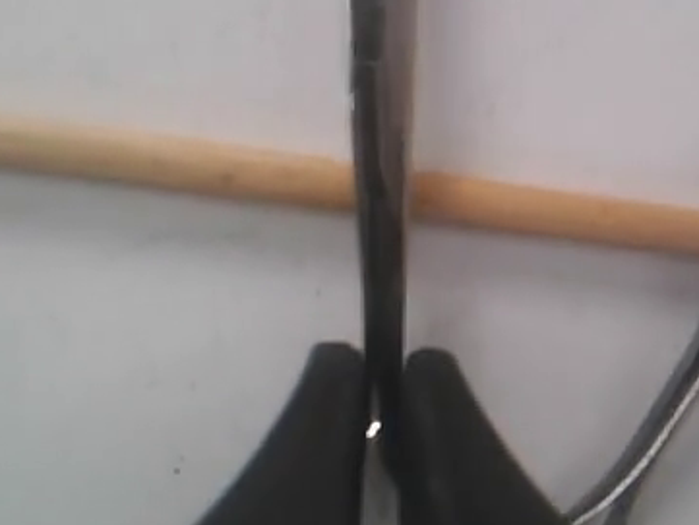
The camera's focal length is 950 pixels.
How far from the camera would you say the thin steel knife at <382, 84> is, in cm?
13.3 cm
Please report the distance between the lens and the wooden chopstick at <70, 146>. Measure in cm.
13.2 cm
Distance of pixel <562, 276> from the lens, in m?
0.143 m
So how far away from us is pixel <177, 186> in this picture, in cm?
13.4 cm
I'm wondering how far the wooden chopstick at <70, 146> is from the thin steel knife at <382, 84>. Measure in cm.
4.3 cm
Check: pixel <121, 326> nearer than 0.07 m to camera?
no
